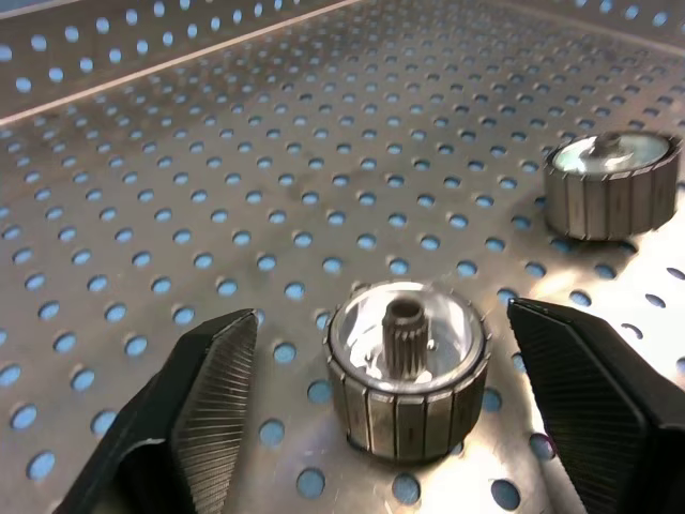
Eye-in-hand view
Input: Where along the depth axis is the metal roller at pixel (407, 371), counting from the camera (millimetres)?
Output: The camera is 89 millimetres from the metal roller at pixel (407, 371).
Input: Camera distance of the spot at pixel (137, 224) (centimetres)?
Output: 15.0 centimetres.
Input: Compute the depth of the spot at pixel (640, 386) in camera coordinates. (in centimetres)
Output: Roughly 6.4 centimetres.
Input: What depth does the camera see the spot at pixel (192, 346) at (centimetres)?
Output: The spot at pixel (192, 346) sits about 8.3 centimetres away.
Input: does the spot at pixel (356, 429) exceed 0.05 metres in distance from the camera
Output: yes
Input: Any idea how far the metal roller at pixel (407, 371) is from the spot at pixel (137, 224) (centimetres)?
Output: It comes to 11.3 centimetres.
